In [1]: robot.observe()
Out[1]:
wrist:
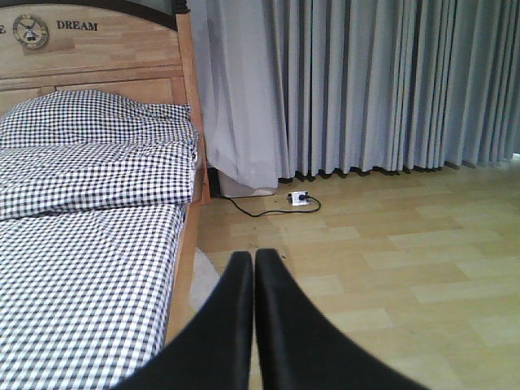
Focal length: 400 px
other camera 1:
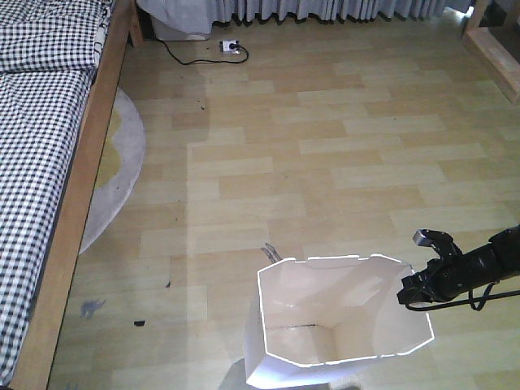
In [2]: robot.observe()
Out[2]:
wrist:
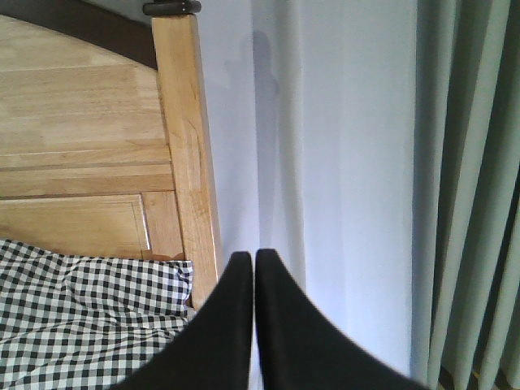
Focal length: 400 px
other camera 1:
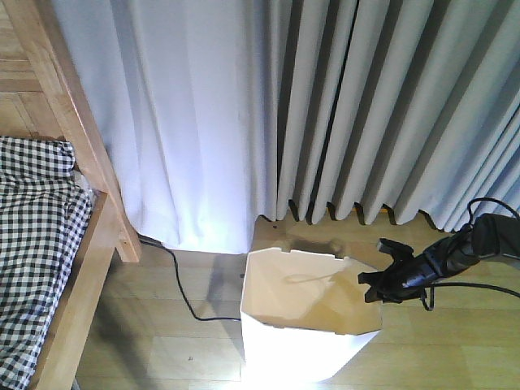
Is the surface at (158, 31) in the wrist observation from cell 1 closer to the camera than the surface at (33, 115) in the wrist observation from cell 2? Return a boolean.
false
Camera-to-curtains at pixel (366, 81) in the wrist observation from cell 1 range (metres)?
2.42
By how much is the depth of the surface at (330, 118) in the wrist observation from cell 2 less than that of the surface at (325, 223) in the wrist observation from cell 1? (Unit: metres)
1.31
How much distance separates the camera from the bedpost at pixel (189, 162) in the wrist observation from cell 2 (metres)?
0.70
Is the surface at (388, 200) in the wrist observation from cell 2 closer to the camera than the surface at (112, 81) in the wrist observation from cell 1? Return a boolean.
true
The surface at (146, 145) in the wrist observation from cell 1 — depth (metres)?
1.61
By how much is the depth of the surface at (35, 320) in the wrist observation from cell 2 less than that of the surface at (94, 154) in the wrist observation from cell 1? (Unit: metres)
0.84
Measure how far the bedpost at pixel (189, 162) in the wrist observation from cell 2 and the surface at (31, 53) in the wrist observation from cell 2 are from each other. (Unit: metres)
0.31
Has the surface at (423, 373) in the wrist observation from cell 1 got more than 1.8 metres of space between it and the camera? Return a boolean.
false
